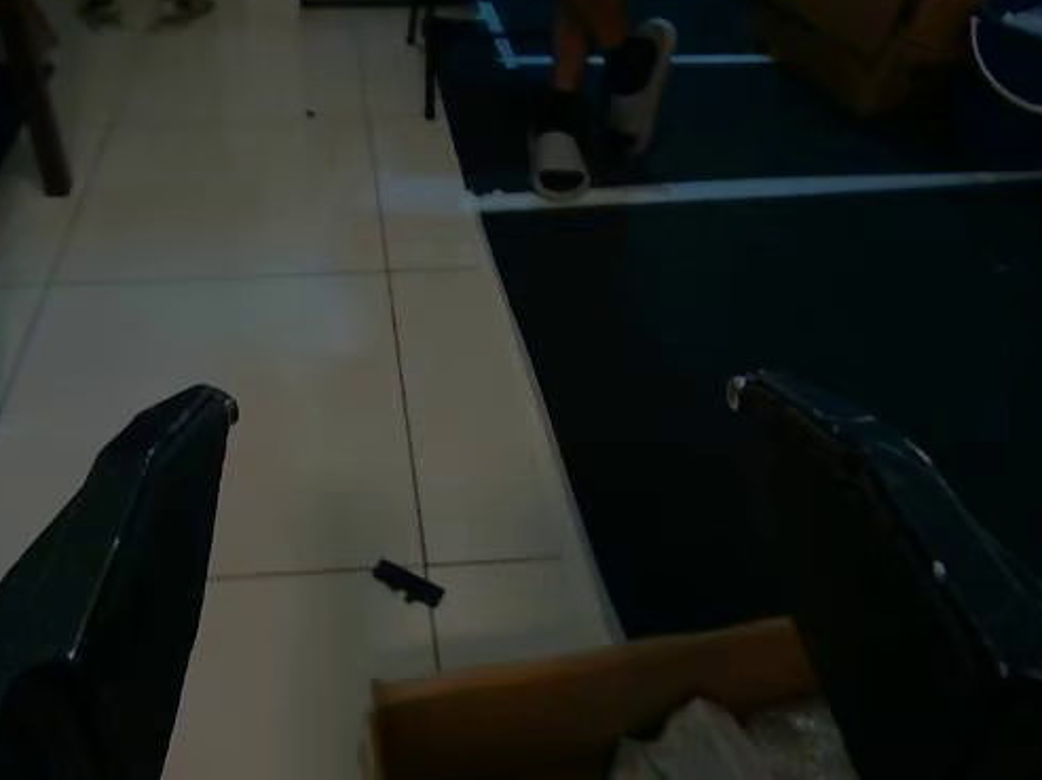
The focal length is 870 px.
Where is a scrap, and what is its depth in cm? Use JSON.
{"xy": [406, 582], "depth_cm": 89.9}
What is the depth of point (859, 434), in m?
0.085
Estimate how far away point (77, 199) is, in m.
1.429
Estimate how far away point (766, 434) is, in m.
0.097
